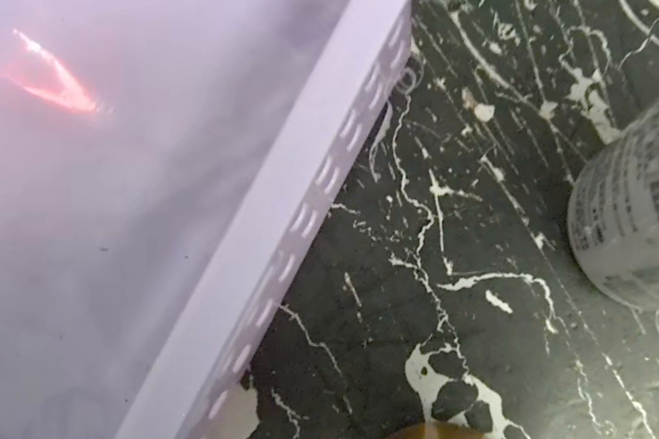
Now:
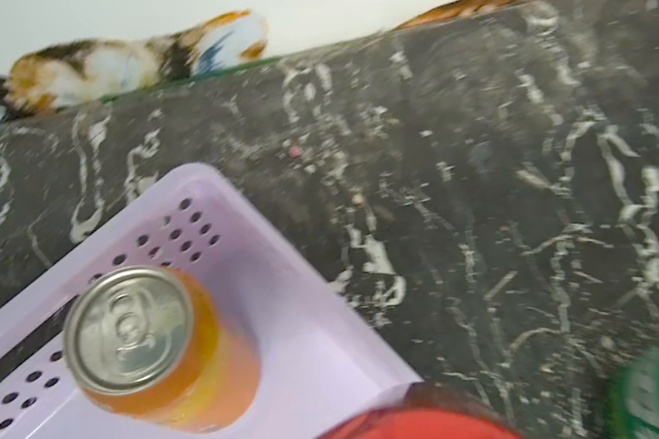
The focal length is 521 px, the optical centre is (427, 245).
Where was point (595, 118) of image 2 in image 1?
out of view
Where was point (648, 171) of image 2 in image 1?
out of view
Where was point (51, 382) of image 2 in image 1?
out of view
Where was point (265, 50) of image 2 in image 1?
out of view
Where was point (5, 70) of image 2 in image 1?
out of view
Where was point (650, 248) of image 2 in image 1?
out of view
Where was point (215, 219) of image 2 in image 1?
out of view
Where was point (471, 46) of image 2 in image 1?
out of view
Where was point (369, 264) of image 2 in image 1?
out of view
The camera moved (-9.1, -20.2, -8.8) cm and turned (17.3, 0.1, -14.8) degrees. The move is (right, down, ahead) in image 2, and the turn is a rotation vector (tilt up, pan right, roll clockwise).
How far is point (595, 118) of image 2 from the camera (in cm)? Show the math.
In image 1: out of view, so can't triangulate
Depth by eye ≈ 42.0 cm
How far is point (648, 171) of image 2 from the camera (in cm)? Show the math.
In image 1: out of view, so can't triangulate
Depth by eye ≈ 40.4 cm
